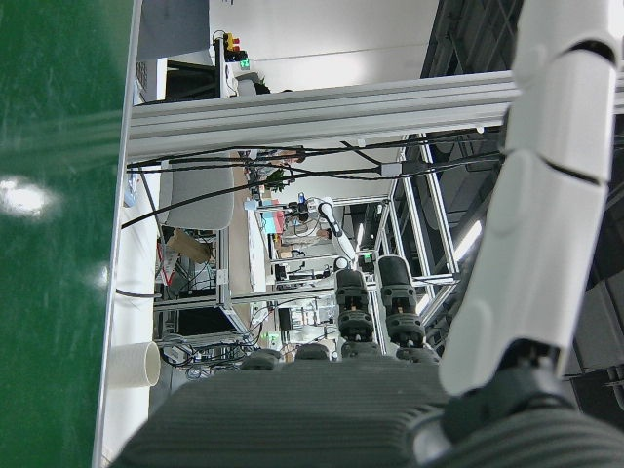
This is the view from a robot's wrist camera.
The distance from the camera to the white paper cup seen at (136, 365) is 0.826 metres.
